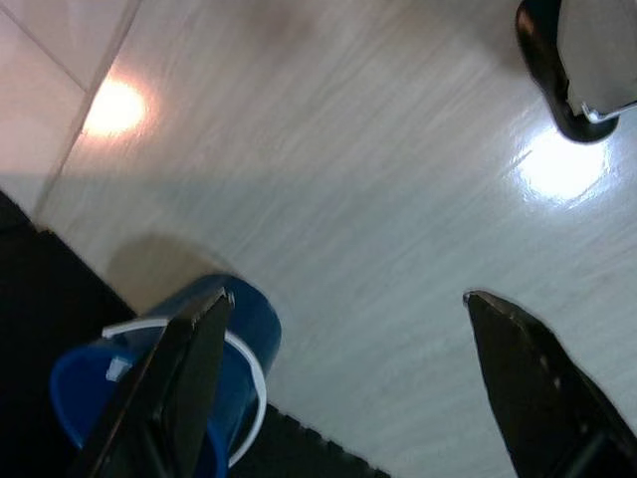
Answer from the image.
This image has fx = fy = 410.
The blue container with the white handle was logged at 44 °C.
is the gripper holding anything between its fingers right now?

No, it's empty

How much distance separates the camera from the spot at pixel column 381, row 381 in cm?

63.6 cm.

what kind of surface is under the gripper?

A shiny, pale, streaky surface

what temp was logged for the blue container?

The blue container was logged at 44 °C.

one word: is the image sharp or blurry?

Blurry

